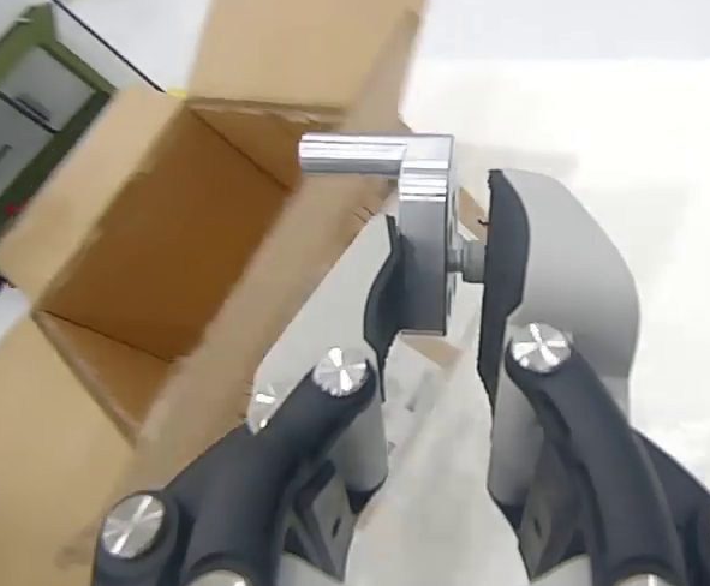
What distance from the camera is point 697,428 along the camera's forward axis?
298 millimetres

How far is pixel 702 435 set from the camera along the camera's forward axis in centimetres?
29.5

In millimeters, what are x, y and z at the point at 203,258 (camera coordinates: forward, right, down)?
(603, -153, -37)

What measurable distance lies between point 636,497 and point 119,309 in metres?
0.564

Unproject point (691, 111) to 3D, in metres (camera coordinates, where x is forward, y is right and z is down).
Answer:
(0.361, 0.236, -0.129)

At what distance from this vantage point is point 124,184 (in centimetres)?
54.7

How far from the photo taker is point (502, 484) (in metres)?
0.094

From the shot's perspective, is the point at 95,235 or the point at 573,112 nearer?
the point at 573,112

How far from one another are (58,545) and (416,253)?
0.987 ft

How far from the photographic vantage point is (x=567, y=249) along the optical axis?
0.096 m

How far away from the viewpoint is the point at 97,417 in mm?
376

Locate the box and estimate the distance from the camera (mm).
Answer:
[188,213], 581 mm

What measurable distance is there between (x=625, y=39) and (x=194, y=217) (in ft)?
3.880

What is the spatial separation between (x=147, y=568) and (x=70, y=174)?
613 millimetres

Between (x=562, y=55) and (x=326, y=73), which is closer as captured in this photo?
(x=326, y=73)

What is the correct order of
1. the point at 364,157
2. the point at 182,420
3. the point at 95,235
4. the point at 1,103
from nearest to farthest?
the point at 364,157, the point at 182,420, the point at 95,235, the point at 1,103

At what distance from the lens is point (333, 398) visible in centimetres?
8.5

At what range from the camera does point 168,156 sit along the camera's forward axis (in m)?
0.555
